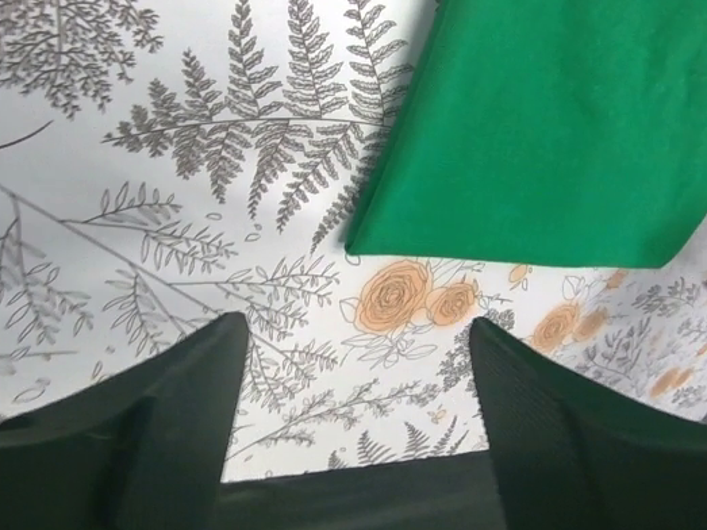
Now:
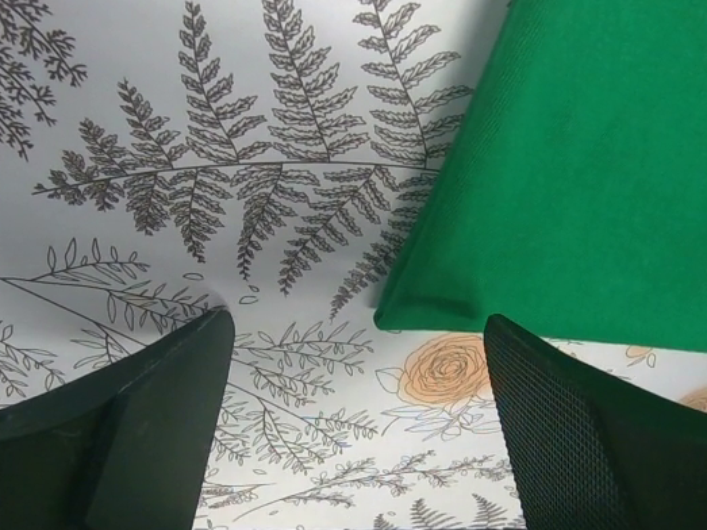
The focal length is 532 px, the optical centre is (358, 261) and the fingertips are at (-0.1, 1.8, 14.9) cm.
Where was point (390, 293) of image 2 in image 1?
[357, 228]
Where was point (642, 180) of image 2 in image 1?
[518, 131]
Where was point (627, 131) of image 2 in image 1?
[509, 95]
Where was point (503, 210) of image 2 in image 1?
[434, 155]
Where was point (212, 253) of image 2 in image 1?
[231, 195]
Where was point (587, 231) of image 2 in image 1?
[485, 173]
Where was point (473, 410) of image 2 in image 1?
[407, 336]
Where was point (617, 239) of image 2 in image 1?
[503, 179]
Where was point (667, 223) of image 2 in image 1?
[531, 167]
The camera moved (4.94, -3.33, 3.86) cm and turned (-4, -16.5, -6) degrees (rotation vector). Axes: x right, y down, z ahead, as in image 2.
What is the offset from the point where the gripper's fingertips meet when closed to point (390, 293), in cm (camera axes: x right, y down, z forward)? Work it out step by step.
Same point in image 1: (357, 228)
Lens distortion: small
Corrected for the turn = (357, 228) rotated by (4, 16.5, 6) degrees = (521, 196)
Disparity in x = 521 - 390 = 131 px
Pixels from centre = 521 - 358 = 163 px
Depth = (focal length * move right - pixels from centre * move ahead) / disparity = (532 * 4.94 - 163 * 3.86) / 131 = (2628.08 - 629.18) / 131 = 1998.9 / 131 = 15.3 cm
Right of the camera = (x - centre x) * depth / focal length = (390 - 358) * 15.3 / 532 = 0.9 cm
Down from the camera = (y - centre y) * depth / focal length = (293 - 261) * 15.3 / 532 = 0.9 cm
From the fingertips = (right, down, depth) - fingertips = (0.9, 0.9, 15.3) - (-0.1, 1.8, 14.9) = (1.0, -0.9, 0.4) cm
Is that point where the fingertips would close? maybe
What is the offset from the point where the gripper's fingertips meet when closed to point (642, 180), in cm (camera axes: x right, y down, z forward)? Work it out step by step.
Same point in image 1: (518, 131)
Lens distortion: small
Corrected for the turn = (518, 131) rotated by (4, 16.5, 6) degrees = (730, 97)
Disparity in x = 730 - 642 = 88 px
Pixels from centre = 730 - 358 = 372 px
Depth = (focal length * move right - pixels from centre * move ahead) / disparity = (532 * 4.94 - 372 * 3.86) / 88 = (2628.08 - 1435.92) / 88 = 1192.16 / 88 = 13.5 cm
Right of the camera = (x - centre x) * depth / focal length = (642 - 358) * 13.5 / 532 = 7.2 cm
Down from the camera = (y - centre y) * depth / focal length = (180 - 261) * 13.5 / 532 = -2.1 cm
From the fingertips = (right, down, depth) - fingertips = (7.2, -2.1, 13.5) - (-0.1, 1.8, 14.9) = (7.3, -3.9, -1.4) cm
Is that point where the fingertips would close? no
